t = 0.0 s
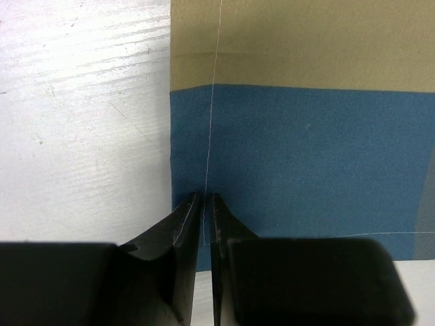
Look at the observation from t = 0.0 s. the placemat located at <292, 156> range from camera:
14.9 cm.
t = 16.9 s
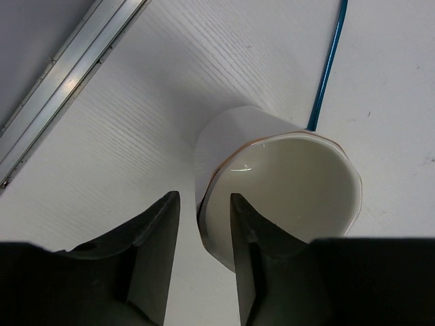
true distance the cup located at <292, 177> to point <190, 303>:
20.4 cm.
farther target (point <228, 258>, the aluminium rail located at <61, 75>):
The aluminium rail located at <61, 75>.
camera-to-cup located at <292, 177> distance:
18.3 cm.
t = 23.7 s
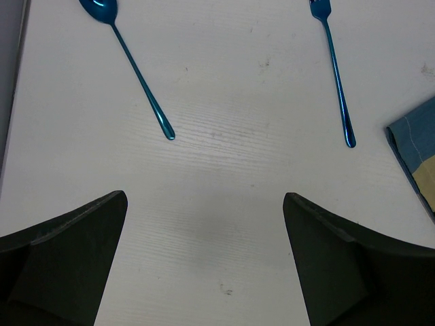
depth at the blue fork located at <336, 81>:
31.2 cm.
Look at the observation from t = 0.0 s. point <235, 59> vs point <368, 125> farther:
Point <368, 125>.
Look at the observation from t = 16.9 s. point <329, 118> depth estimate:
23.5 cm.
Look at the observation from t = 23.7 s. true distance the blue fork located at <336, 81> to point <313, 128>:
6.1 cm.
